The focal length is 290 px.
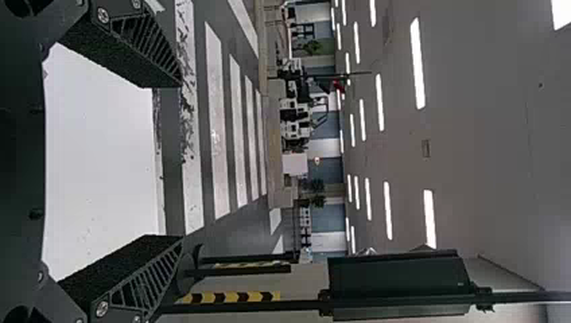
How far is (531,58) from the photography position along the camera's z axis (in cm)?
205.2

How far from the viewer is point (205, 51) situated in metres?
3.267

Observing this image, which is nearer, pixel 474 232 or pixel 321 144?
pixel 474 232

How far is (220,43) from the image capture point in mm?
3822

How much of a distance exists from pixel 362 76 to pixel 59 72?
8.312 meters

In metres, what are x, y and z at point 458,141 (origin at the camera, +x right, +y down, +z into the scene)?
(1.833, -0.199, 3.166)

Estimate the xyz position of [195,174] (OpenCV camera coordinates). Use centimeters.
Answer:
(-90.4, 13.5, 280.7)

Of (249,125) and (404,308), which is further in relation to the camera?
(249,125)

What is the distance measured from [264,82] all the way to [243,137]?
243.6 centimetres

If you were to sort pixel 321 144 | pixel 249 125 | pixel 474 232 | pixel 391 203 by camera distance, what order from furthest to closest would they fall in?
pixel 321 144, pixel 391 203, pixel 249 125, pixel 474 232

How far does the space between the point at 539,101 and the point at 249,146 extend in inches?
158.04

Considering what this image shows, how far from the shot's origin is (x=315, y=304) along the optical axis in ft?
4.827

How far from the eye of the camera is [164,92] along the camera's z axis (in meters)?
2.319

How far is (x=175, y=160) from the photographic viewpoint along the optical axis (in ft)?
7.924

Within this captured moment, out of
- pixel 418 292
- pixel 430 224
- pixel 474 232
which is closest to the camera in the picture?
pixel 418 292

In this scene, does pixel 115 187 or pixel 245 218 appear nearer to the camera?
pixel 115 187

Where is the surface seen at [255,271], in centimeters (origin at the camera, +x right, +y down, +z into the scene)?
(-27.1, 86.3, 226.6)

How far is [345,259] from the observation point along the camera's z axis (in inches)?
64.21

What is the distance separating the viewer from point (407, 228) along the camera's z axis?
5.126 metres

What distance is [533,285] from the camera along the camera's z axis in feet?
6.948

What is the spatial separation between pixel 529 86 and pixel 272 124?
5835 mm

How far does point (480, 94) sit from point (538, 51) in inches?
28.50

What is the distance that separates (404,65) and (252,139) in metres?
2.906
